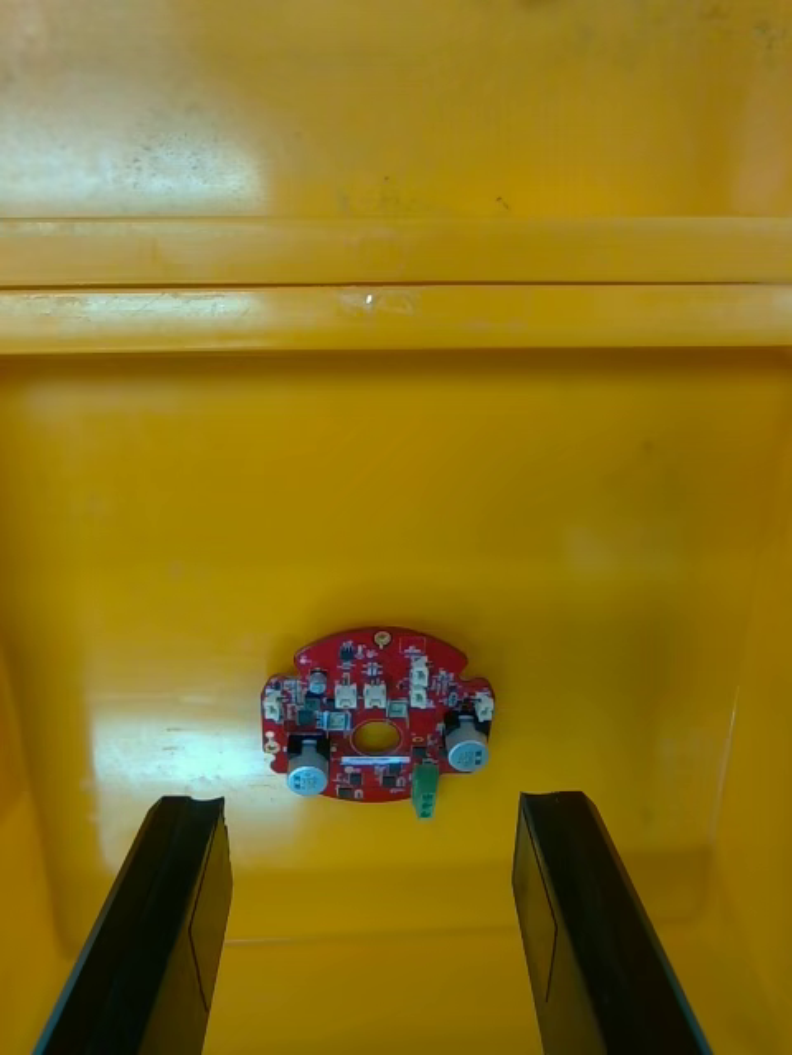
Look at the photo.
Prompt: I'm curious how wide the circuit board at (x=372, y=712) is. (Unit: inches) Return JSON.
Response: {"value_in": 4}

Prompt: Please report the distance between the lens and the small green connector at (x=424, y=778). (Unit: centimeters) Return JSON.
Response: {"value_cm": 27}

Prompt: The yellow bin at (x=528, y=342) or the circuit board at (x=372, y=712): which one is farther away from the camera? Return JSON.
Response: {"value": "circuit board"}

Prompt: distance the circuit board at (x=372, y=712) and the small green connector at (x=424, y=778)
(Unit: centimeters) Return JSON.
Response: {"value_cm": 4}

